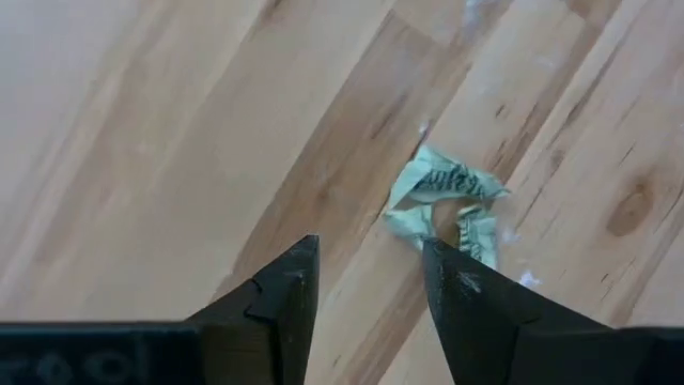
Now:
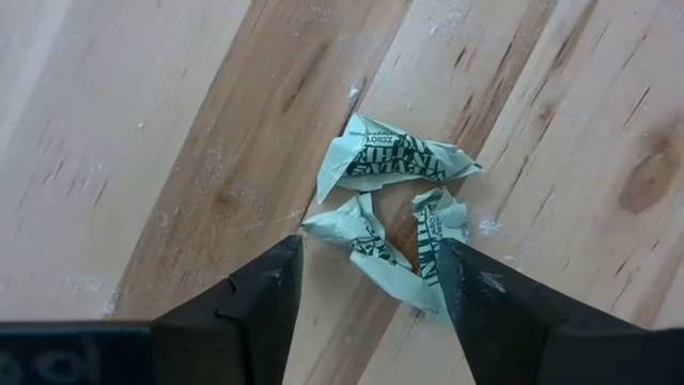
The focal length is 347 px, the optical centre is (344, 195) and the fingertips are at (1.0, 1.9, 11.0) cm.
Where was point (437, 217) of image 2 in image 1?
[475, 226]
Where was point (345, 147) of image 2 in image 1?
[416, 169]
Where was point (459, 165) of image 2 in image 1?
[494, 189]
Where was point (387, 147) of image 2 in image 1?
[446, 172]
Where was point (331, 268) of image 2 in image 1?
[394, 254]
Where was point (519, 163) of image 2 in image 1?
[536, 191]
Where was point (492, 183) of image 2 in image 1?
[515, 204]
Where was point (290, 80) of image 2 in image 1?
[378, 117]
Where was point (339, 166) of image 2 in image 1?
[410, 182]
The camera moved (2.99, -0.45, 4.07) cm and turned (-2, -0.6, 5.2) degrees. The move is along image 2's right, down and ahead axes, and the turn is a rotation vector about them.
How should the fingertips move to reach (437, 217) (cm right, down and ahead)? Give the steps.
In image 1: (475, 226)
Lens distortion: small
With the camera's turn undone = (475, 226) rotated by (2, 0.6, -5.2) degrees = (481, 202)
Disparity in x = 481 − 437 = 44 px
Pixels from centre = 481 − 344 = 137 px
Depth = (focal length × move right − pixels from centre × move ahead) ÷ disparity = (347 × 2.99 − 137 × 4.07) ÷ 44 = (1037.53 − 557.59) ÷ 44 = 479.94 ÷ 44 = 10.9 cm
Right of the camera = (x − centre x) × depth ÷ focal length = (437 − 344) × 10.9 ÷ 347 = 2.9 cm
Down from the camera = (y − centre y) × depth ÷ focal length = (217 − 195) × 10.9 ÷ 347 = 0.7 cm
Offset = (right, down, depth) − fingertips = (2.9, 0.7, 10.9) − (1.0, 1.9, 11.0) = (1.9, -1.2, -0.1) cm
Is that point where the fingertips would close? maybe
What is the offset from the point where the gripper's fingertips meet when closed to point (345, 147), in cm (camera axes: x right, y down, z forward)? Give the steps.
In image 1: (416, 169)
Lens distortion: small
With the camera's turn undone = (416, 169) rotated by (2, 0.6, -5.2) degrees = (417, 150)
Disparity in x = 417 − 345 = 72 px
Pixels from centre = 417 − 344 = 73 px
Depth = (focal length × move right − pixels from centre × move ahead) ÷ disparity = (347 × 2.99 − 73 × 4.07) ÷ 72 = (1037.53 − 297.11) ÷ 72 = 740.42 ÷ 72 = 10.3 cm
Right of the camera = (x − centre x) × depth ÷ focal length = (345 − 344) × 10.3 ÷ 347 = 0.0 cm
Down from the camera = (y − centre y) × depth ÷ focal length = (147 − 195) × 10.3 ÷ 347 = -1.4 cm
Offset = (right, down, depth) − fingertips = (0.0, -1.4, 10.3) − (1.0, 1.9, 11.0) = (-1.0, -3.3, -0.7) cm
Is that point where the fingertips would close? no
